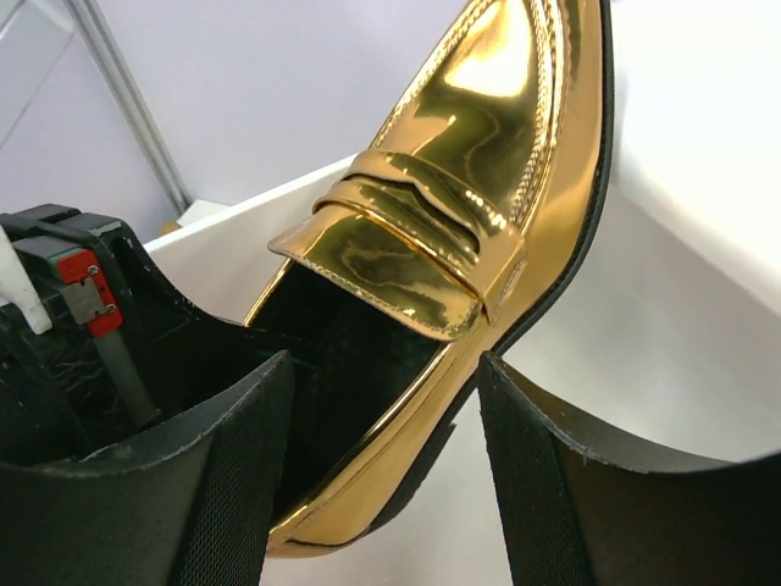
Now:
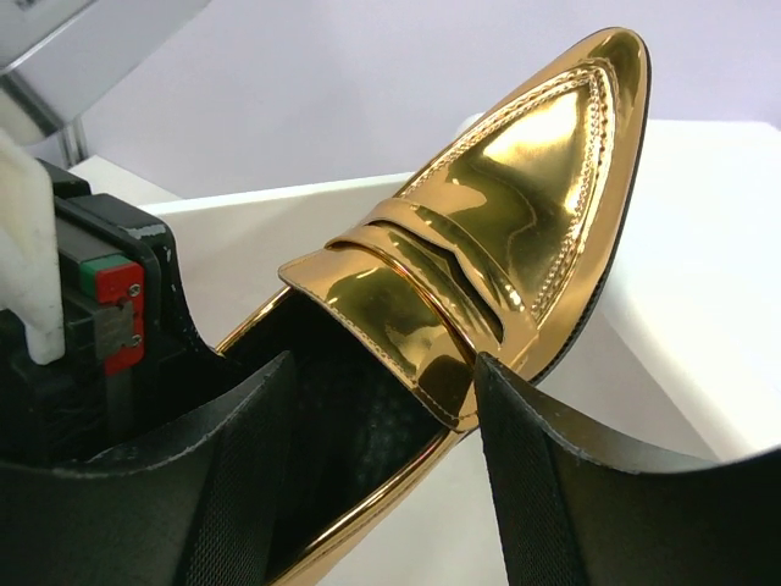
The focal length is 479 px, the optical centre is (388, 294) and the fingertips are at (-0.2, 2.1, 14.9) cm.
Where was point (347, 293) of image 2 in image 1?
[330, 247]
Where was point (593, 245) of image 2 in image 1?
[572, 136]
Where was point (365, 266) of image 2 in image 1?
[339, 220]
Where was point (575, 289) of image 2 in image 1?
[565, 185]
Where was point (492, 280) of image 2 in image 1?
[456, 197]
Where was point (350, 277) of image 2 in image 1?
[328, 235]
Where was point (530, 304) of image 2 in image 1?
[507, 210]
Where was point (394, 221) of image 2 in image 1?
[360, 172]
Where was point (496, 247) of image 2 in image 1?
[457, 166]
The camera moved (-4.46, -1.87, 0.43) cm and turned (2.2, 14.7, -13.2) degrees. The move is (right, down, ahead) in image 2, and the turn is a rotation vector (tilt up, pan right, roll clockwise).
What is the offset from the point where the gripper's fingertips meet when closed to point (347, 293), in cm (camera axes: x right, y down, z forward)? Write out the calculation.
In image 1: (330, 247)
Lens distortion: small
With the camera's turn undone = (330, 247) rotated by (-2.2, -14.7, 13.2) degrees = (211, 236)
Parallax in x = 211 - 347 = -136 px
Pixels from centre = 211 - 388 = -177 px
Depth = (focal length · move right - pixels from centre · move ahead) / parallax = (479 · (-4.46) - (-177) · 0.43) / (-136) = (-2136.34 - (-76.11)) / (-136) = -2060.23 / (-136) = 15.1 cm
Right of the camera = (x - centre x) · depth / focal length = (347 - 388) · 15.1 / 479 = -1.3 cm
Down from the camera = (y - centre y) · depth / focal length = (293 - 294) · 15.1 / 479 = 0.0 cm
Offset = (right, down, depth) - fingertips = (-1.3, 0.0, 15.1) - (-0.2, 2.1, 14.9) = (-1.1, -2.1, 0.2) cm
Would closing now pinch that exact spot? no
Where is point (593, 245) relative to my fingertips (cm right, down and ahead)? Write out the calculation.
In image 1: (572, 136)
Lens distortion: small
With the camera's turn undone = (572, 136) rotated by (-2.2, -14.7, 13.2) degrees = (467, 195)
Parallax in x = 467 - 593 = -126 px
Pixels from centre = 467 - 388 = 79 px
Depth = (focal length · move right - pixels from centre · move ahead) / parallax = (479 · (-4.46) - 79 · 0.43) / (-126) = (-2136.34 - 33.97) / (-126) = -2170.31 / (-126) = 17.2 cm
Right of the camera = (x - centre x) · depth / focal length = (593 - 388) · 17.2 / 479 = 7.4 cm
Down from the camera = (y - centre y) · depth / focal length = (245 - 294) · 17.2 / 479 = -1.8 cm
Offset = (right, down, depth) - fingertips = (7.4, -1.8, 17.2) - (-0.2, 2.1, 14.9) = (7.6, -3.9, 2.3) cm
Would closing now pinch that exact spot? no
